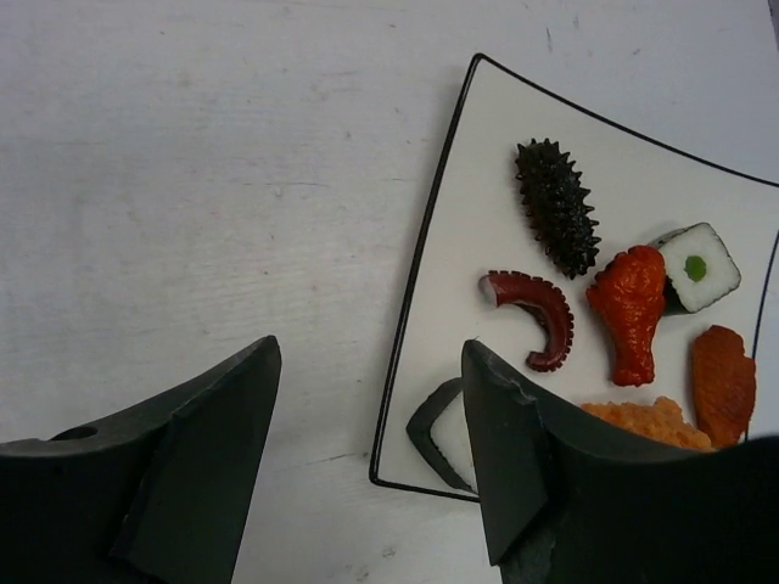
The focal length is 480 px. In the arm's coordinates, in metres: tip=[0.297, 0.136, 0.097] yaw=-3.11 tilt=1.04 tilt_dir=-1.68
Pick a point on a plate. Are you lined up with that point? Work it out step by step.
Plate: pixel (653, 189)
Spot straight below the gripper: (336, 355)
Error right in the picture ≈ 0.183 m
Error up in the picture ≈ 0.100 m
Picture right, in the arm's axes = (cos(yaw), sin(yaw)) = (cos(-3.11), sin(-3.11)) = (-1.000, -0.032)
Picture up, in the arm's axes = (-sin(yaw), cos(yaw)) = (0.032, -1.000)
Move = error right × picture right + error up × picture up = 0.183 × (-1.000, -0.032) + 0.100 × (0.032, -1.000) = (-0.180, -0.106) m
New position = tip + move = (0.297, 0.136) + (-0.180, -0.106) = (0.117, 0.030) m
Distance to move = √((-0.180)² + (-0.106)²) = 0.209 m
Lined up (within 0.02 m)? 0.209 ≥ 0.02, so no
